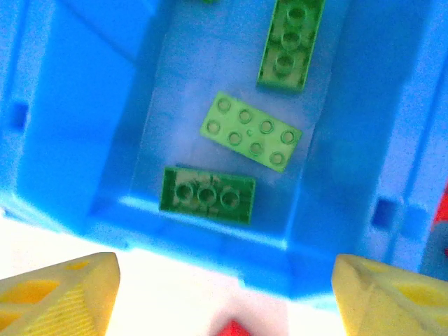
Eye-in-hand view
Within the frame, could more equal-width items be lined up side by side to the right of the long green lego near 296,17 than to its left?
no
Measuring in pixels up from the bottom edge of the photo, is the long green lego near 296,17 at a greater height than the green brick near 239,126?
yes
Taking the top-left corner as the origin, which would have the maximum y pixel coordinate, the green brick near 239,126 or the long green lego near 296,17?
the green brick
